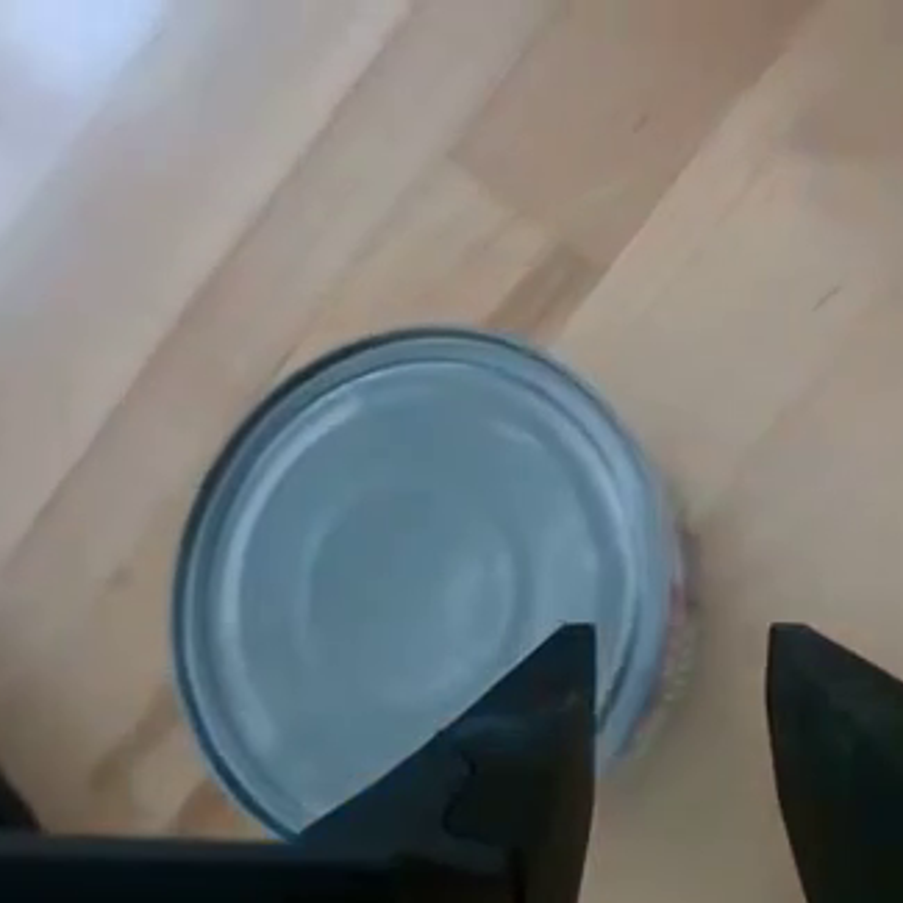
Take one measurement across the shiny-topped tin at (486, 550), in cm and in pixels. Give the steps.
Actual size ≈ 7.3 cm
Edge pixels: (175, 622), (668, 509)
Apparent size = √((668 − 175)² + (622 − 509)²) = 506 px
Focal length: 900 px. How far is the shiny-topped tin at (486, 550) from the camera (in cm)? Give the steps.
Distance = focal length × actual size / apparent size = 900 × 7.3 / 506 = 13.0 cm
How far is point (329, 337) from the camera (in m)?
0.176
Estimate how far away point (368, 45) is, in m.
0.188
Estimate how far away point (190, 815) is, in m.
0.165
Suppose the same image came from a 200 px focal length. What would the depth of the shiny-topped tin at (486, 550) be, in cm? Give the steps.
Distance = focal length × actual size / apparent size = 200 × 7.3 / 506 = 2.9 cm
